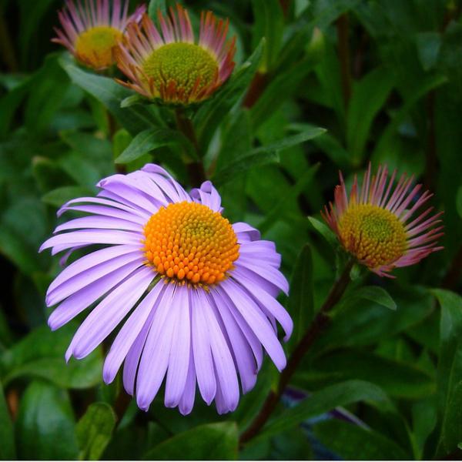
### Before the grasp: does the aster flower at pixel [169, 291] fit within a 0.03 m grip aperture?
A: No
B: Yes
A

### How much does the purple petal at pixel [156, 353] measure along its longest side?
A: 0.08 m
B: 0.04 m
C: 0.14 m
D: 0.02 m
D

### Can you see whether the orange disc floret or the green leaf at pixel [326, 403] is farther from the camera?
A: the green leaf
B: the orange disc floret
A

### How much is the distance from the green leaf at pixel [326, 403] to the aster flower at pixel [169, 291]?
A: 0.11 m
B: 0.05 m
C: 0.24 m
B

